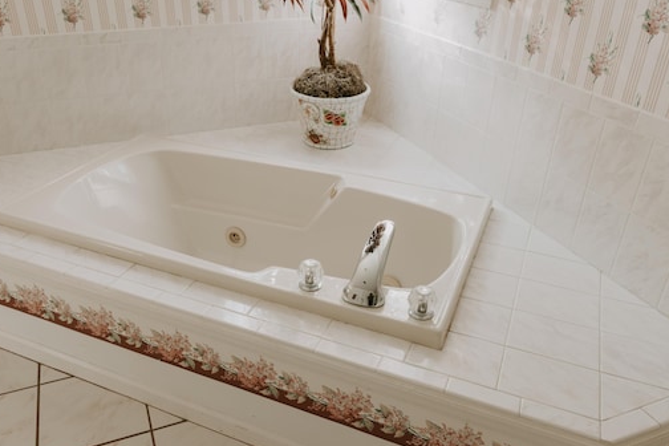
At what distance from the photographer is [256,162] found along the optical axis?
2.18 meters

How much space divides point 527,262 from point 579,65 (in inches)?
22.7

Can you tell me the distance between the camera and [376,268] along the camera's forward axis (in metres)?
1.35

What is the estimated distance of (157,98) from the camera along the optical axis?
8.01 ft

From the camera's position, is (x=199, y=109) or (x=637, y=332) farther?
(x=199, y=109)

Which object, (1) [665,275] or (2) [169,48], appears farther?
(2) [169,48]

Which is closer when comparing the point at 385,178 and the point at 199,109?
the point at 385,178

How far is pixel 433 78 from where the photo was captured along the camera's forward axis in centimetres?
229

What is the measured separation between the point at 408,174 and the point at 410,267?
1.46 feet

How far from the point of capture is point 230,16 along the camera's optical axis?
2.43m

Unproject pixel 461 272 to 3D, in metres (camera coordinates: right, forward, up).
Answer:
(0.34, 1.55, -0.13)

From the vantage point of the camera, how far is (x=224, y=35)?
2.45 m

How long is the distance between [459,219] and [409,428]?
2.30 feet

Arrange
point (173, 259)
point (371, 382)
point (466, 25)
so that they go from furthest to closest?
point (466, 25)
point (173, 259)
point (371, 382)

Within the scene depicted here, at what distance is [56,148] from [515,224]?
186 cm

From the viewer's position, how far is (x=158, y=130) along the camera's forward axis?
251 centimetres

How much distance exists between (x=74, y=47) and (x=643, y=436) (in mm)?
2273

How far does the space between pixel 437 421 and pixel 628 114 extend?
94 centimetres

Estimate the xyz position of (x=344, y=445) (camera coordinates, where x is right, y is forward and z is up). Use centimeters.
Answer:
(3, 147, -58)

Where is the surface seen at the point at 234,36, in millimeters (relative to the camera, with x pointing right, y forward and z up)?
(-439, 2464, 815)

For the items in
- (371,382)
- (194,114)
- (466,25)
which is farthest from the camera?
(194,114)

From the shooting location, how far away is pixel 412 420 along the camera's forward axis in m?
1.33

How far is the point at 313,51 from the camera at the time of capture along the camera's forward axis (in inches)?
103
